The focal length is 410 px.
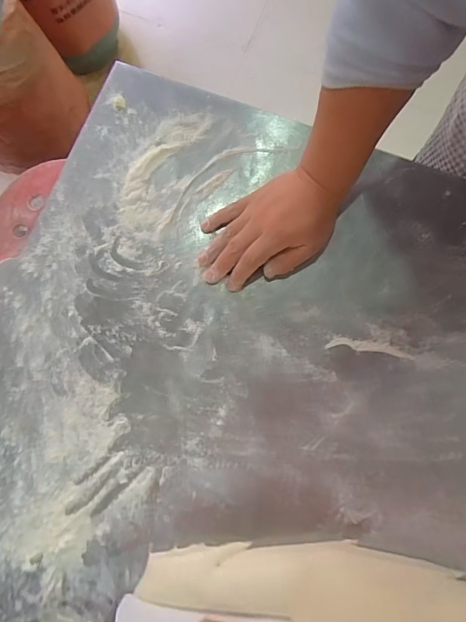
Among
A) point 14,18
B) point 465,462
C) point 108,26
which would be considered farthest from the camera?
point 108,26

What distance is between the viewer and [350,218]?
437 mm

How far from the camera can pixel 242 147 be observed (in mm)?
443

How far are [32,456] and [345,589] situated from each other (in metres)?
0.317

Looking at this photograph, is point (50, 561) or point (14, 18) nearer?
point (50, 561)

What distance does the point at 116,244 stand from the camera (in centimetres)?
44.6

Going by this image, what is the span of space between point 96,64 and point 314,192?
3.710ft

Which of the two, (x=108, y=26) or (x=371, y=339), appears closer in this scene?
(x=371, y=339)

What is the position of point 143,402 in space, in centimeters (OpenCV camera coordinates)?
(-9.0, 8.7, 43.5)

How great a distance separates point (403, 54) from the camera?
0.268 m

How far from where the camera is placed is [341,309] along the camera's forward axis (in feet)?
1.415

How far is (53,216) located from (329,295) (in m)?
0.319

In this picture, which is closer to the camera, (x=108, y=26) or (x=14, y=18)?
(x=14, y=18)

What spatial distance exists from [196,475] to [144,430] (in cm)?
6.7

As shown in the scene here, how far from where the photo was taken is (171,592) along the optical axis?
16.18 inches

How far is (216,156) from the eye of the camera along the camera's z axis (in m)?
0.443

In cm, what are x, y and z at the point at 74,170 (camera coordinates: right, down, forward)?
(-18.3, -16.4, 45.1)

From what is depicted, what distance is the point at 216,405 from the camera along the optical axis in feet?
1.417

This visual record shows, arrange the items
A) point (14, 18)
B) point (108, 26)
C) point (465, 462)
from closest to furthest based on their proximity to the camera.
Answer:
point (465, 462), point (14, 18), point (108, 26)

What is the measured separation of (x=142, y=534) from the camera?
1.421 feet

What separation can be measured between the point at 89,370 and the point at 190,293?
130 millimetres

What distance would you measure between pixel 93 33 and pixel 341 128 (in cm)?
107.3

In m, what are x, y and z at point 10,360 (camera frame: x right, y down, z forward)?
(-0.231, 0.046, 0.443)
